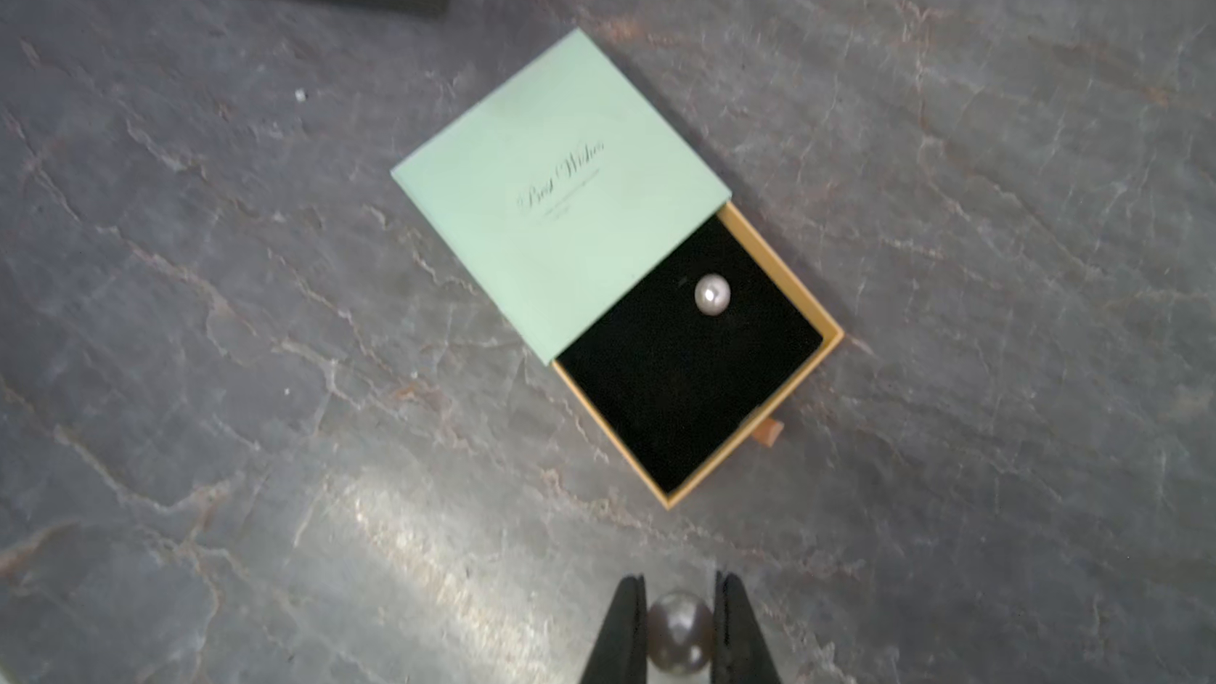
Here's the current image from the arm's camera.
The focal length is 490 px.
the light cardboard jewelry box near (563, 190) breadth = 0.090 m
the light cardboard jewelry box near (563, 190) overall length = 0.155 m
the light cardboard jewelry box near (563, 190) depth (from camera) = 0.182 m
